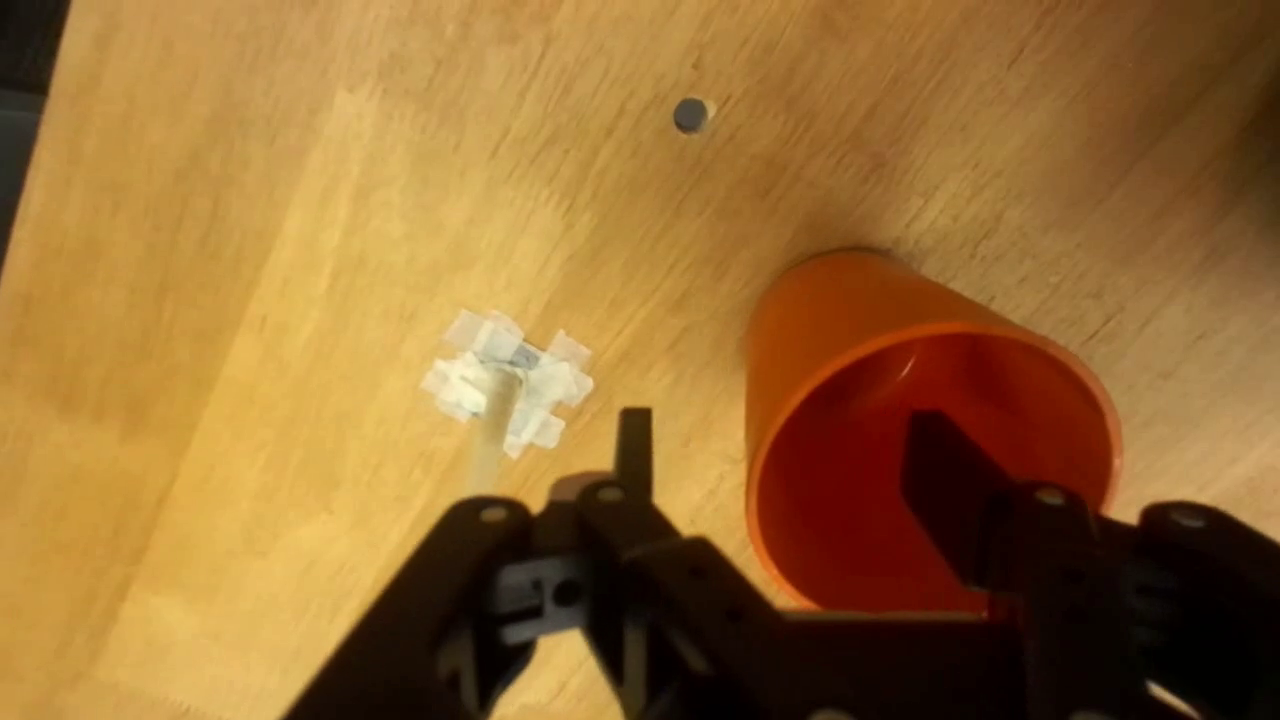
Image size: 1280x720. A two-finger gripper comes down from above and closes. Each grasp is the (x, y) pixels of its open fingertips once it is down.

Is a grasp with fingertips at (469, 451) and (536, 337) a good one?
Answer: No

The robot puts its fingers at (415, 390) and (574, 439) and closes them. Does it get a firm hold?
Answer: Yes

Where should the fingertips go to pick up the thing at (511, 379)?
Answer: [[410, 391], [579, 439]]

